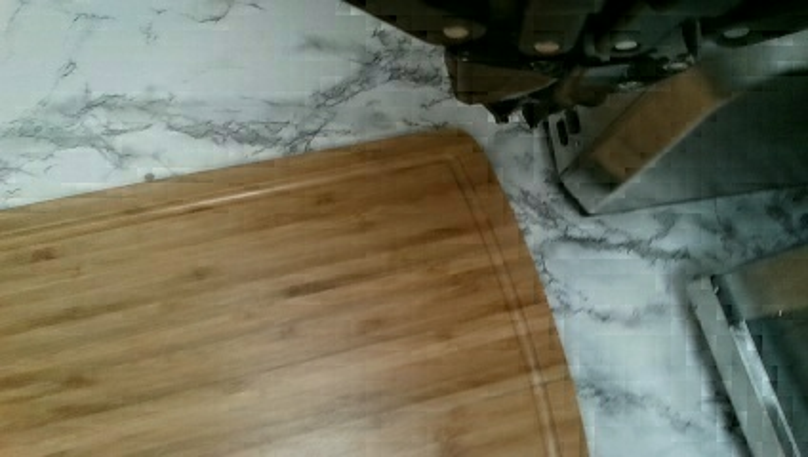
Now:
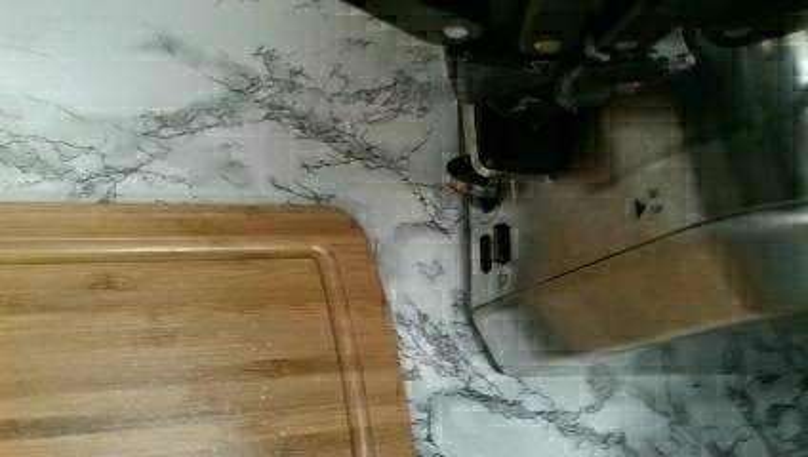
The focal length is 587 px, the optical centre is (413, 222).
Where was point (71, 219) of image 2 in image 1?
[295, 165]
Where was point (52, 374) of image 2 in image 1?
[309, 256]
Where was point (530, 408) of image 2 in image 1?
[613, 242]
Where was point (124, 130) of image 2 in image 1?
[304, 106]
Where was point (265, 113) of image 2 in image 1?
[389, 75]
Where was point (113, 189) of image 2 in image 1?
[308, 145]
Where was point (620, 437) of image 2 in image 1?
[684, 252]
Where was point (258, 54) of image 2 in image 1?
[374, 35]
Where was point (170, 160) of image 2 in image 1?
[338, 120]
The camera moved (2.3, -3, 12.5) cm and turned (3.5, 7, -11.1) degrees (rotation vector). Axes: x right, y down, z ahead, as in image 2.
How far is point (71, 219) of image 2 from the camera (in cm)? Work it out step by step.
Match in image 1: (295, 165)
Lens distortion: small
Corrected for the turn = (295, 165) rotated by (-3.5, -7, 11.1) degrees = (230, 170)
Shift in x = 230 − 71 = 159 px
Pixels from centre = 230 − 413 = -183 px
Depth = (focal length × move right − pixels from centre × move ahead) ÷ shift = (587 × 2.3 − (-183) × 12.5) ÷ 159 = (1350.1 − (-2287.5)) ÷ 159 = 3637.6 ÷ 159 = 22.9 cm
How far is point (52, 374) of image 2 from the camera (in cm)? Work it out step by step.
Match in image 1: (309, 256)
Lens distortion: small
Corrected for the turn = (309, 256) rotated by (-3.5, -7, 11.1) degrees = (224, 265)
Shift in x = 224 − 52 = 172 px
Pixels from centre = 224 − 413 = -189 px
Depth = (focal length × move right − pixels from centre × move ahead) ÷ shift = (587 × 2.3 − (-189) × 12.5) ÷ 172 = (1350.1 − (-2362.5)) ÷ 172 = 3712.6 ÷ 172 = 21.6 cm
